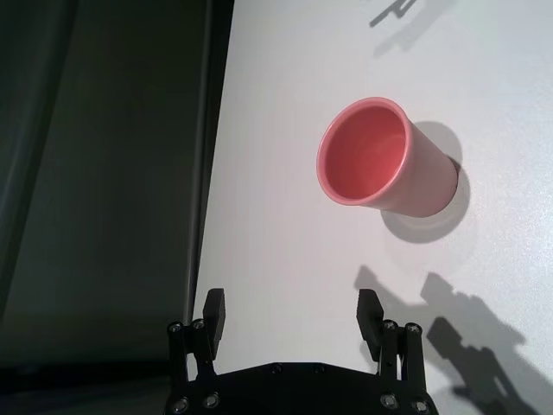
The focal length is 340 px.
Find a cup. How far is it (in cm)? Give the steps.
Pixel: (385, 164)
Edges: (319, 144), (459, 168)
Apparent span = sqrt((459 - 319)**2 + (168 - 144)**2) = 142 px
Real span ~ 10.2 cm
Distance = focal length * real span / apparent span = 340 * 10.2 / 142 = 24.4 cm
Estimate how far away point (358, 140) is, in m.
0.231
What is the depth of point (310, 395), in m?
0.101
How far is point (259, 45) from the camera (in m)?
0.490
